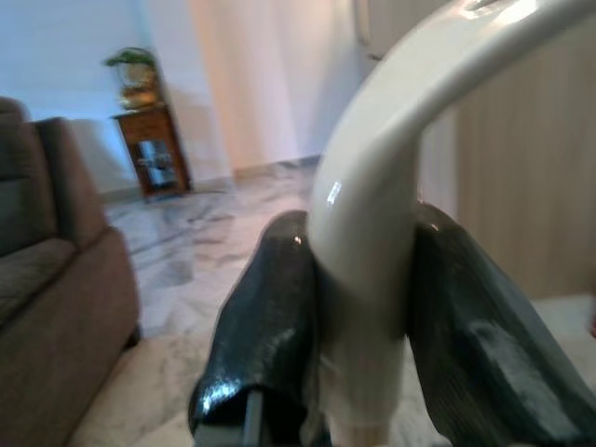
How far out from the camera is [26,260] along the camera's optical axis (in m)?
0.913

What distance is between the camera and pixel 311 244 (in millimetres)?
71

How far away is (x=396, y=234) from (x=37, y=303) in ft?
3.490

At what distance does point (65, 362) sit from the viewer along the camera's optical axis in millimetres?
948

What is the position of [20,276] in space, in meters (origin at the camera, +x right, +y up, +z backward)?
(-0.659, -0.142, -0.877)

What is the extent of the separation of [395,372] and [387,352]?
0.013 meters

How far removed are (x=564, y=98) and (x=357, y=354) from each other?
3.656 ft

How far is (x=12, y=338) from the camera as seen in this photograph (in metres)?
0.830

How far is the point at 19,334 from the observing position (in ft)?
2.766

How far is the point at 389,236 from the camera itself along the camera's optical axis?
0.066m

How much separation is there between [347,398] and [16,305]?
39.79 inches

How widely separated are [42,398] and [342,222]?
111.2cm

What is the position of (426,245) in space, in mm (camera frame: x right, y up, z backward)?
(23, -5, -68)

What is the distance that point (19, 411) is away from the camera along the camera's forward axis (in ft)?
2.745

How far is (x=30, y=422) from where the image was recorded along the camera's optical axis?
861mm

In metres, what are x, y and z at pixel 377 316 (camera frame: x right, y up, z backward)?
(0.015, -0.020, -0.074)

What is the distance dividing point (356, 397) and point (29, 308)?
102.4 centimetres

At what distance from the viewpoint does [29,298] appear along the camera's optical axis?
2.867 ft
